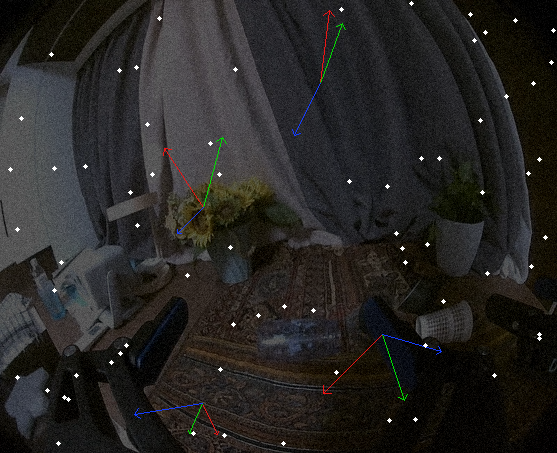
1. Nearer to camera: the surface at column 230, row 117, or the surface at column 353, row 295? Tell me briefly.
The surface at column 353, row 295 is the nearer one.
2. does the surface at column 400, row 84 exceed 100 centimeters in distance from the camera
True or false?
False.
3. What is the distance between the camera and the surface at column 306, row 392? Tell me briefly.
About 24.4 centimeters from the camera.
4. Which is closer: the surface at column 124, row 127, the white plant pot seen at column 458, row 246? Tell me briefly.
The nearer one is the white plant pot seen at column 458, row 246.
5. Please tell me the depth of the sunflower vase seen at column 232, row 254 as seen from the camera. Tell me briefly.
Around 54.0 centimeters.
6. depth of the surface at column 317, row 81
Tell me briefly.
It's about 43.9 centimeters away.
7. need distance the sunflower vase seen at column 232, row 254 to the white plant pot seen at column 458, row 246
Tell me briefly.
About 57.2 centimeters.
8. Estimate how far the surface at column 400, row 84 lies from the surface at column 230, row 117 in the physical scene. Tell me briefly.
That's roughly 50.1 centimeters.
